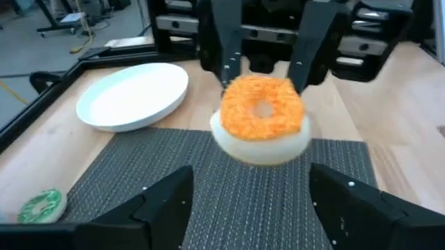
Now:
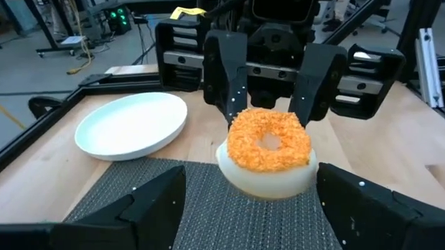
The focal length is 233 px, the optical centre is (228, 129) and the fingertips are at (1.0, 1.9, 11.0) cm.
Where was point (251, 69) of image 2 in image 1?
[248, 32]
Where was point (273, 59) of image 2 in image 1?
[271, 20]
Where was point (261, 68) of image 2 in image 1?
[258, 31]
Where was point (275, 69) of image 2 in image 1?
[273, 31]
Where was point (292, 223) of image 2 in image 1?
[295, 186]
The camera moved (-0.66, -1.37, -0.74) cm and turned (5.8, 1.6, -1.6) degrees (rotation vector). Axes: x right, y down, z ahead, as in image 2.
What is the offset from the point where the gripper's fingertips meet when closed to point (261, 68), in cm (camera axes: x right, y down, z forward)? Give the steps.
Same point in image 1: (258, 31)
Lens distortion: small
With the camera's turn undone = (258, 31) rotated by (-5.8, -1.6, 1.6) degrees = (253, 59)
Disparity in y = 59 - 68 = -9 px, too small to triangulate
Depth by eye ~ 18.0 cm
Right of the camera = (x - centre x) * depth / focal length = (261 - 228) * 18.0 / 233 = 2.5 cm
Down from the camera = (y - centre y) * depth / focal length = (68 - 129) * 18.0 / 233 = -4.7 cm
Offset = (right, down, depth) - fingertips = (2.5, -4.7, 18.0) - (1.0, 1.9, 11.0) = (1.5, -6.6, 7.0) cm
If I closed now, would that point be between the fingertips? no
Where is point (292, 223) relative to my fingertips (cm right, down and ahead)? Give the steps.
Same point in image 1: (295, 186)
Lens distortion: small
With the camera's turn undone = (295, 186) rotated by (-5.8, -1.6, 1.6) degrees = (288, 213)
Disparity in y = 213 - 223 = -10 px
Pixels from centre = 213 - 129 = 84 px
Depth = (focal length * move down - pixels from centre * move ahead) / disparity = (233 * (-1.37) - 84 * (-0.74)) / (-10) = (-319.21 - (-62.16)) / (-10) = -257.05 / (-10) = 25.7 cm
Right of the camera ~ 7.2 cm
Down from the camera ~ 10.3 cm
Offset = (right, down, depth) - fingertips = (7.2, 10.3, 25.7) - (1.0, 1.9, 11.0) = (6.2, 8.4, 14.7) cm
If I closed now, would that point be between the fingertips? no
